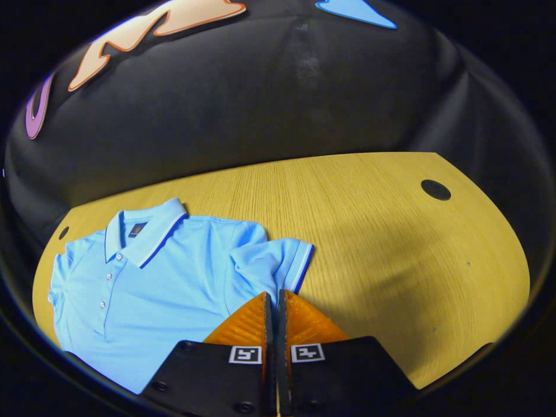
The camera sees the spot at pixel 145,262 at a depth of 18 cm.
Looking at the spot at pixel 332,169 and the spot at pixel 331,190, the camera sits closer to the spot at pixel 331,190.
The distance from the spot at pixel 145,262 to the spot at pixel 318,120 is 34 cm.
Along the camera's viewing axis, the spot at pixel 169,192 is 30 cm out.
From the lens, the spot at pixel 387,270 is about 14 cm away.
